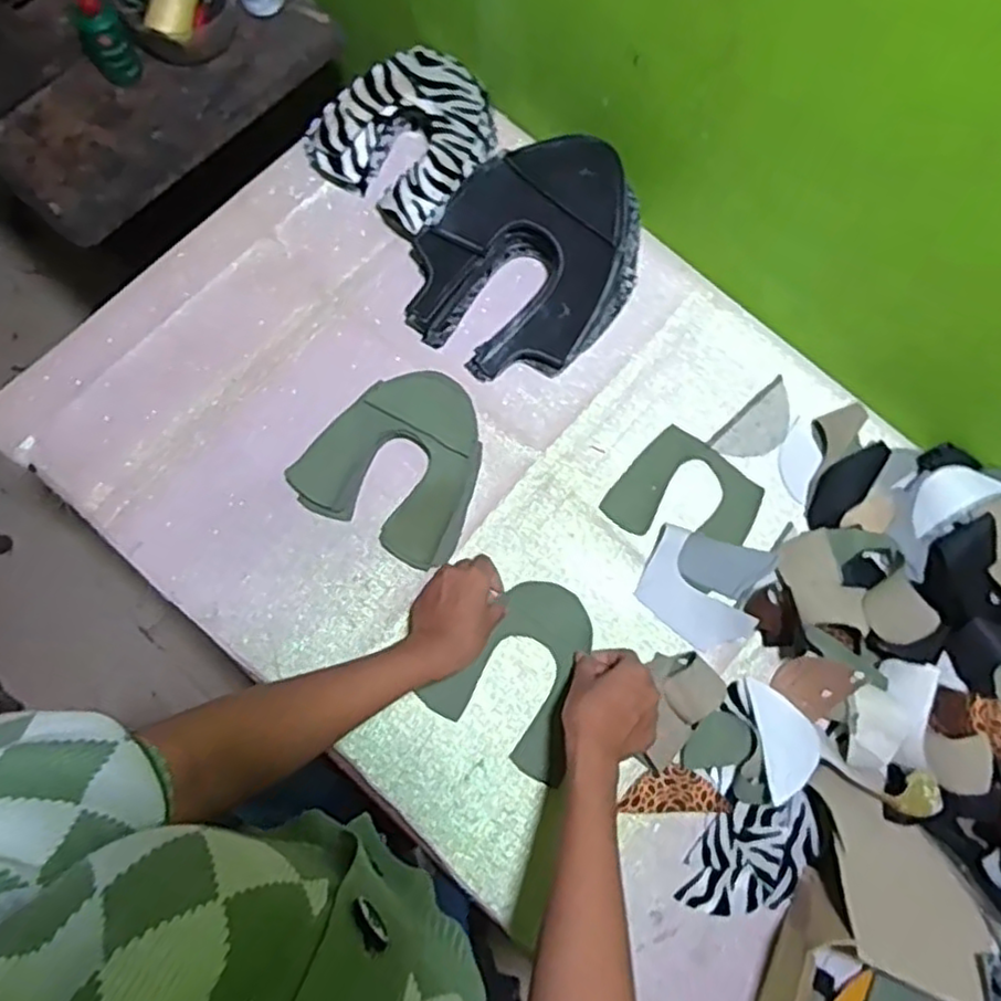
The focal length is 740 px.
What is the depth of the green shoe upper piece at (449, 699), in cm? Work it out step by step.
Edges: (551, 583), (455, 722)
Real size ≈ 15.5 cm
Size in pixels = sqrt((551 - 455)^2 + (722 - 583)^2) = 169 px
Depth = focal length * real size / size in pixels = 740 * 15.5 / 169 = 67.9 cm
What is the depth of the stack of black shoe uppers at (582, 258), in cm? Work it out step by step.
Edges: (552, 138), (552, 376)
Real size ≈ 23.3 cm
Size in pixels = 376 - 138 = 238 px
Depth = focal length * real size / size in pixels = 740 * 23.3 / 238 = 72.4 cm
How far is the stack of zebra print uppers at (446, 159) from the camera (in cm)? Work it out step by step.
Edges: (462, 64), (348, 191)
Real size ≈ 17.6 cm
Size in pixels = sqrt((462 - 348)^2 + (191 - 64)^2) = 171 px
Depth = focal length * real size / size in pixels = 740 * 17.6 / 171 = 76.2 cm
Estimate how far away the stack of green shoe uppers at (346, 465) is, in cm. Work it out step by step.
Edges: (293, 462), (453, 552)
Real size ≈ 17.4 cm
Size in pixels = sqrt((453 - 293)^2 + (552 - 462)^2) = 184 px
Depth = focal length * real size / size in pixels = 740 * 17.4 / 184 = 70.0 cm
